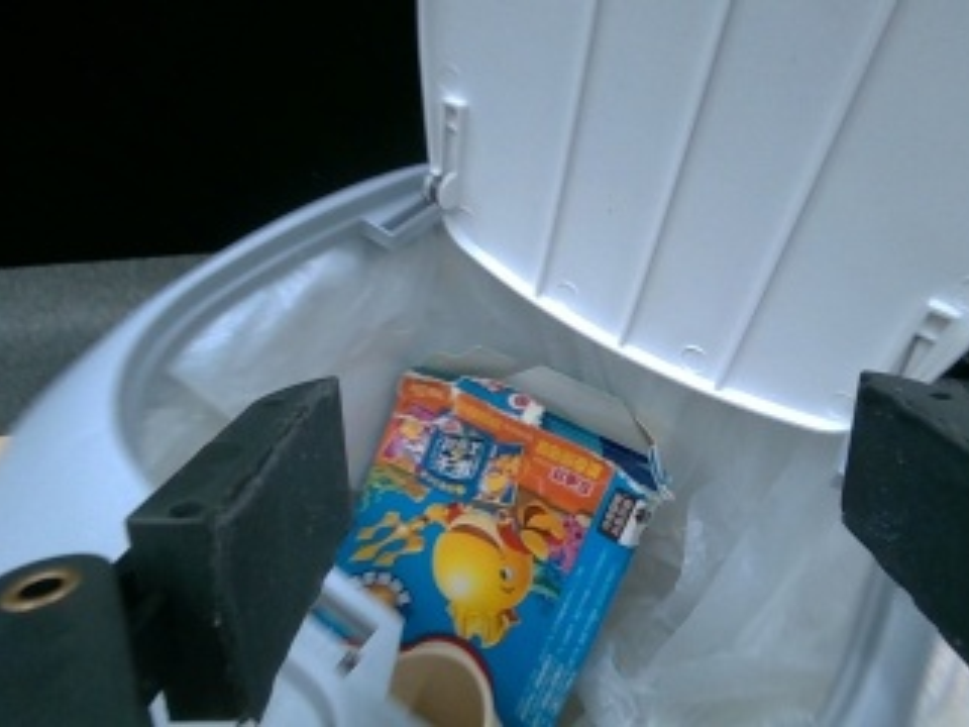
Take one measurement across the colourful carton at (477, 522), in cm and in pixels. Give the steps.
True size ≈ 10.8 cm
Edges: (371, 471), (616, 590)
Size in pixels = sqrt((616 - 371)^2 + (590 - 471)^2) = 272 px
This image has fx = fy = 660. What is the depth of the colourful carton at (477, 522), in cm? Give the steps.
Depth = focal length * true size / size in pixels = 660 * 10.8 / 272 = 26.2 cm
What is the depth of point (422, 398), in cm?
26.7
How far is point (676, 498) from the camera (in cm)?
24.7
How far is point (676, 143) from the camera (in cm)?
16.9
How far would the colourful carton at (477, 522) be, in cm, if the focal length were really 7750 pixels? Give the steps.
Depth = focal length * true size / size in pixels = 7750 * 10.8 / 272 = 307.7 cm
